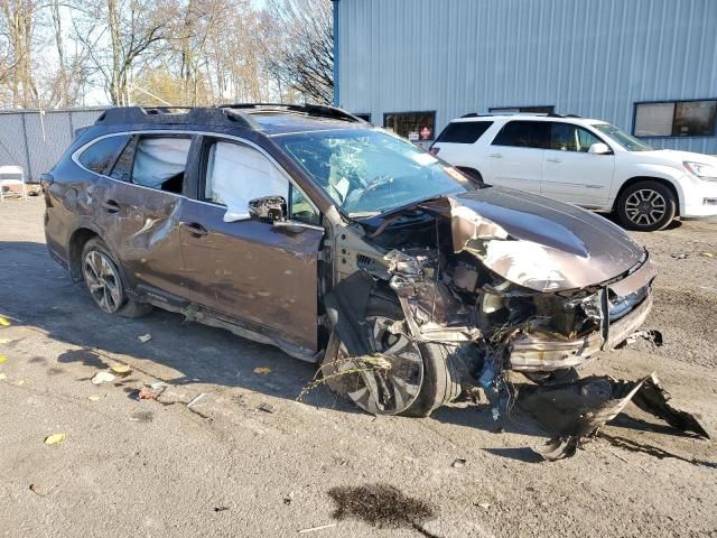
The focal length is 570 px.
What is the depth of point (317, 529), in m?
2.648
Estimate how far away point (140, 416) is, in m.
3.662
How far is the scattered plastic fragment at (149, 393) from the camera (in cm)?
392.6
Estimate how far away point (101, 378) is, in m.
4.199
